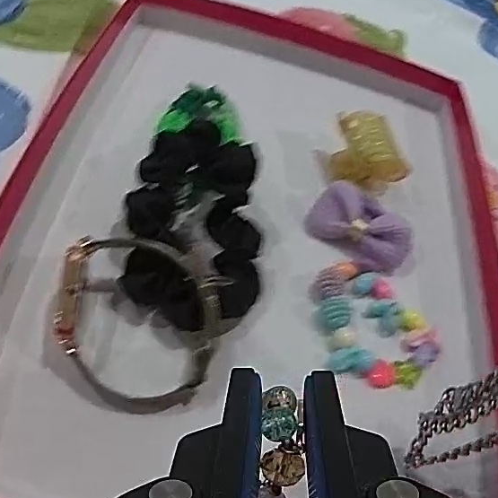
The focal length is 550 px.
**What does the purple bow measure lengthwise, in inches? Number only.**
1.9

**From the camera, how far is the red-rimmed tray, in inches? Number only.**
6.4

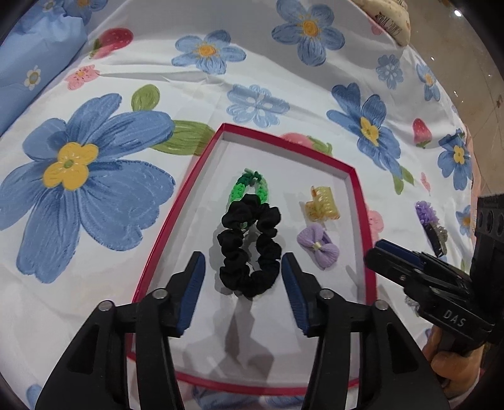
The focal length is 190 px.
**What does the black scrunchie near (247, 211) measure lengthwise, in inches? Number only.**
3.6

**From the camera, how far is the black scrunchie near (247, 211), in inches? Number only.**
6.8

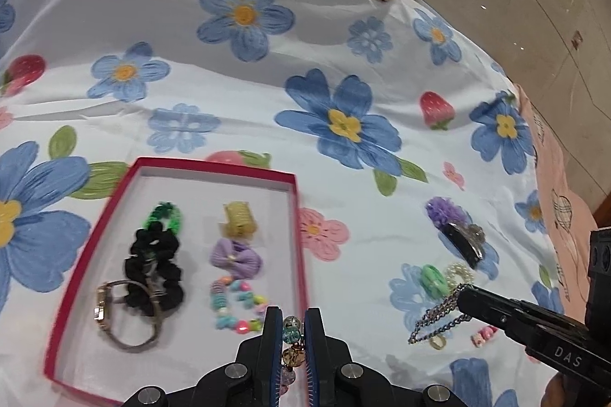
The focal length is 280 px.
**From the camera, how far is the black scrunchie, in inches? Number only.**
9.2

